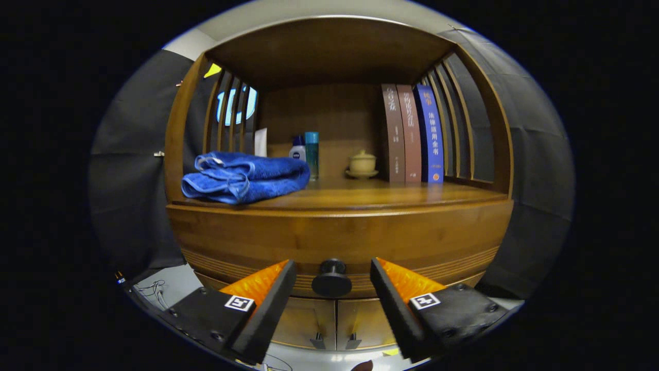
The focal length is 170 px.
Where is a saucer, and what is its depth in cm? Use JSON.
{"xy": [362, 175], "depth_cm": 41.4}
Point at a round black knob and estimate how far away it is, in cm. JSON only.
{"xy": [335, 280], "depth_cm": 12.4}
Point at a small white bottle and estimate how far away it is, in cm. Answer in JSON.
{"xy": [298, 152], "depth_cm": 44.4}
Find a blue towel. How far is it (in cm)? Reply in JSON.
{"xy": [239, 178], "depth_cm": 18.9}
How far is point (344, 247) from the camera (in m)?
0.158
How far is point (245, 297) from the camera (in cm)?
7.3
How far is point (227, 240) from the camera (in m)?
0.166
